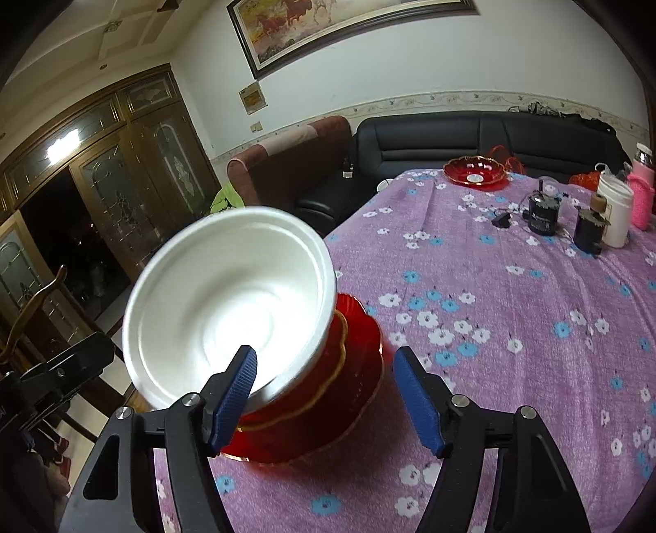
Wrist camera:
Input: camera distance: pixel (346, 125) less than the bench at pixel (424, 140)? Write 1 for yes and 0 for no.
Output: 0
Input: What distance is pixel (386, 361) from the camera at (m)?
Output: 0.246 metres
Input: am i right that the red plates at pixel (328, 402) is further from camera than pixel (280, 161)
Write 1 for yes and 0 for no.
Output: 0
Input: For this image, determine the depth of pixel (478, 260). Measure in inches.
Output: 12.2 inches
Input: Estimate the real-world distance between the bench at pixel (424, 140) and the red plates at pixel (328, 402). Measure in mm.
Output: 1517 millimetres
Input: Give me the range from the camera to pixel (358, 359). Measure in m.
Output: 0.197 metres
